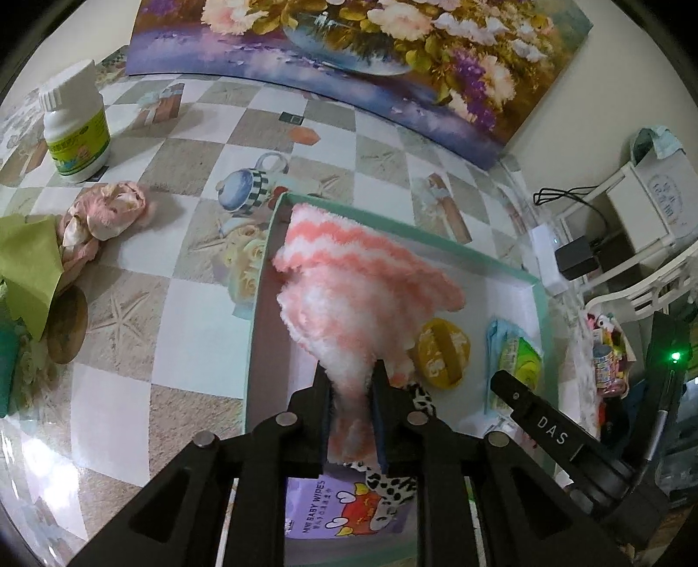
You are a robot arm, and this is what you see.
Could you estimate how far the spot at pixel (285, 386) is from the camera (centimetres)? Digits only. 14.6
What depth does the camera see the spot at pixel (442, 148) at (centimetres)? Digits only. 33.1
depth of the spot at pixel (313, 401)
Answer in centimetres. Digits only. 8.5
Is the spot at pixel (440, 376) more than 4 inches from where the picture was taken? Yes.
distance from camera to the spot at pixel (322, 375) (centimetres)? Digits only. 9.9
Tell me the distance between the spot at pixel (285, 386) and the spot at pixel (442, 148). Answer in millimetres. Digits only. 373
